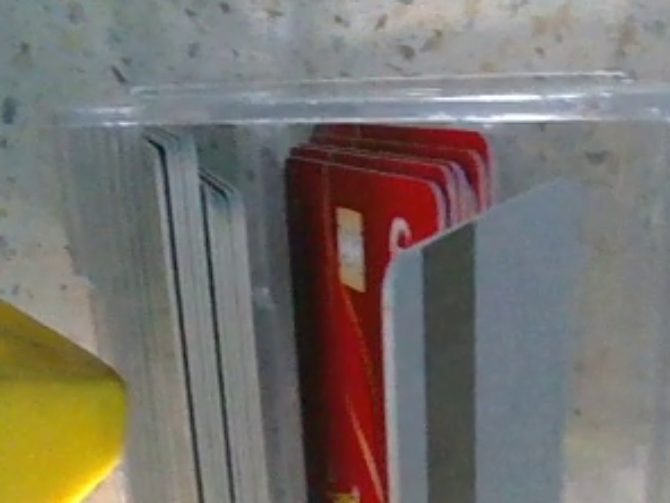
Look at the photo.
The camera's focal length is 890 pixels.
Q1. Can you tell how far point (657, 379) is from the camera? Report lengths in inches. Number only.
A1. 6.0

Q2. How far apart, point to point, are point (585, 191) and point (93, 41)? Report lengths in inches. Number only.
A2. 3.8

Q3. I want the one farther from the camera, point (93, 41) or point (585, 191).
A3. point (93, 41)

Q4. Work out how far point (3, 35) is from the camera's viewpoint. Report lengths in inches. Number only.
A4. 7.3

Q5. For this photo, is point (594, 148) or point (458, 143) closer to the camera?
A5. point (458, 143)

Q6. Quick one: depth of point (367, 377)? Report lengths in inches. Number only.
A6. 4.7

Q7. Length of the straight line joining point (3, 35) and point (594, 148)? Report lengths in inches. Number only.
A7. 4.6

